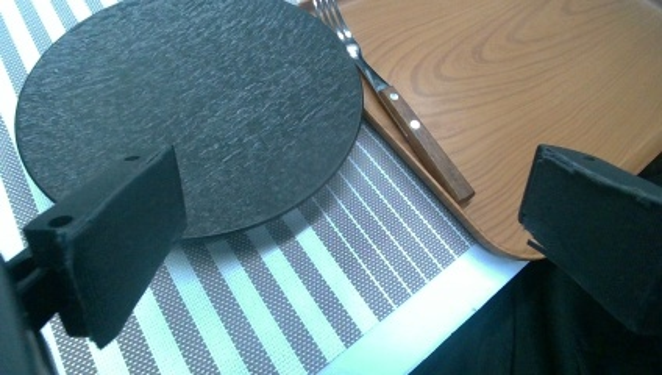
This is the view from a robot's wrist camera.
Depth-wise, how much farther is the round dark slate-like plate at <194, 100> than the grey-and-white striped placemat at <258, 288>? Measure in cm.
The round dark slate-like plate at <194, 100> sits deeper in the scene than the grey-and-white striped placemat at <258, 288>, by 4.0 centimeters.
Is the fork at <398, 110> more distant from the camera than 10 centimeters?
Yes
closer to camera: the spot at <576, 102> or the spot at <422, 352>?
Comparing the spot at <576, 102> with the spot at <422, 352>, the nearer to the camera is the spot at <422, 352>.
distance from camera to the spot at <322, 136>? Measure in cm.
The depth of the spot at <322, 136> is 20.9 centimeters.
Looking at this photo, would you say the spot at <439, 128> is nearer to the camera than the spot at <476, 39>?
Yes
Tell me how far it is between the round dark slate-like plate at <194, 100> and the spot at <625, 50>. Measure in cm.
A straight line from the round dark slate-like plate at <194, 100> to the spot at <625, 50> would be 38.6 centimeters long.
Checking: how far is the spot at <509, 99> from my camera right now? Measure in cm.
The camera is separated from the spot at <509, 99> by 27.0 centimeters.
